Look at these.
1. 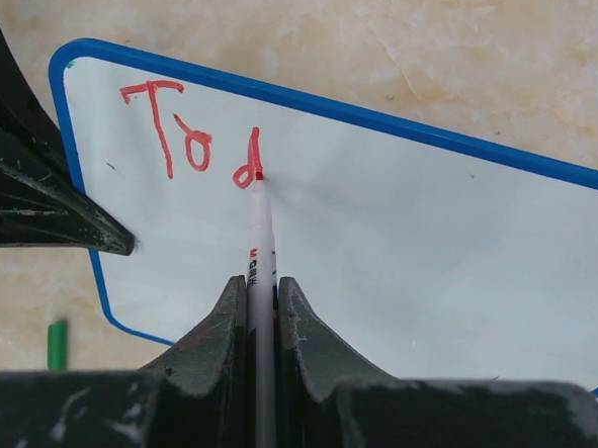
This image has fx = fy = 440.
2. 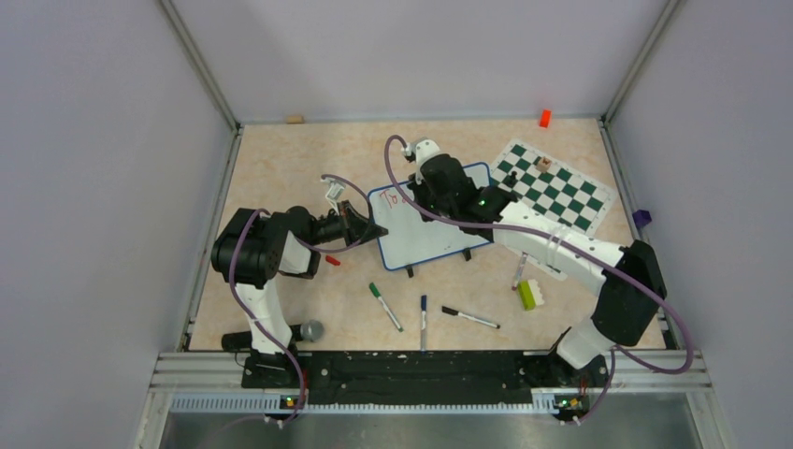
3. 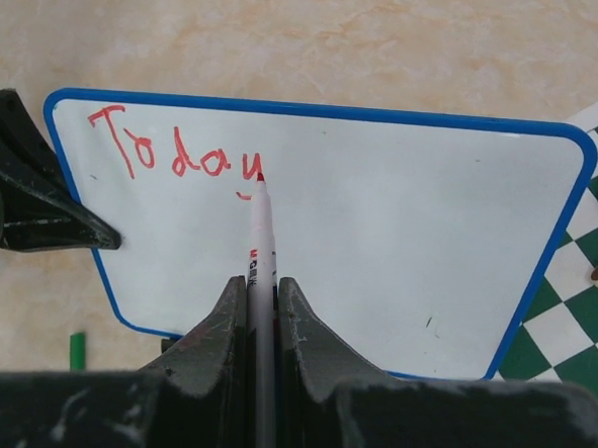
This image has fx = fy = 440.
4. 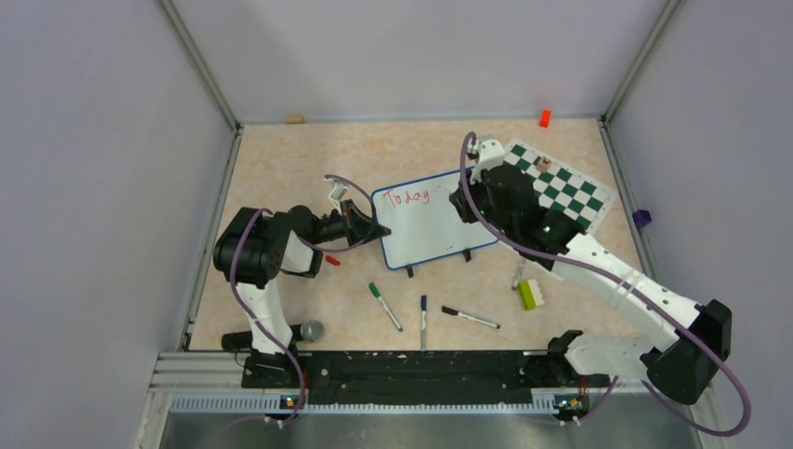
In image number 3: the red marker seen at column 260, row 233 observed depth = 156 mm.
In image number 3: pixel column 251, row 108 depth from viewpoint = 236 mm.
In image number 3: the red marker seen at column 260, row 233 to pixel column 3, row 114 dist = 226 mm.
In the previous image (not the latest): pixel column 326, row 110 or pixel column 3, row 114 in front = Pixel column 326, row 110.
